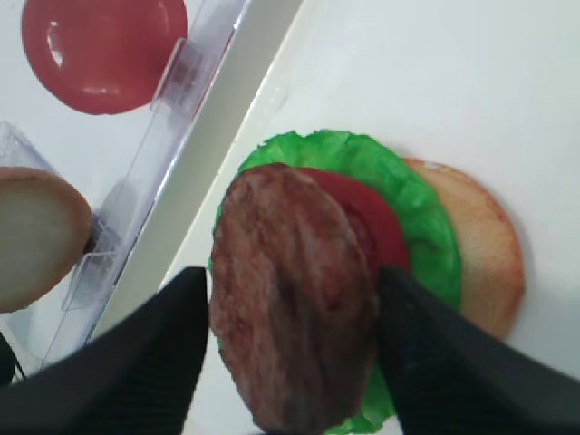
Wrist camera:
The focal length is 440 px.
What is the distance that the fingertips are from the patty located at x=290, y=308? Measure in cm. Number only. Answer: 1.3
